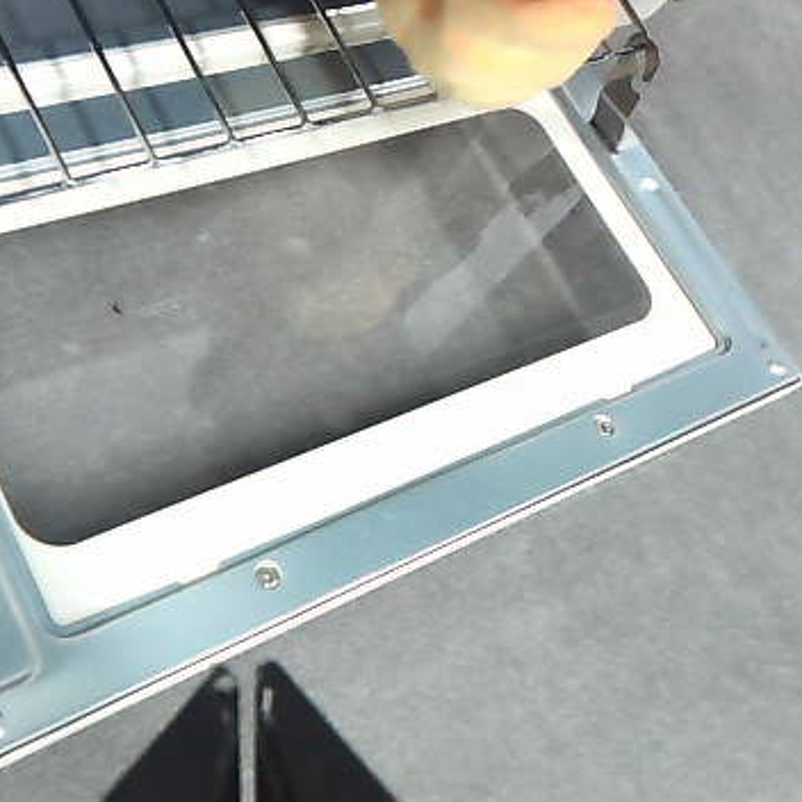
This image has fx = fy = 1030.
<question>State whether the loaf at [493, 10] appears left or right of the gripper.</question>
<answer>Right, that's it.</answer>
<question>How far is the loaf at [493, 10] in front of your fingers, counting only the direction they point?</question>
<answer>That'd be 15.1cm.</answer>
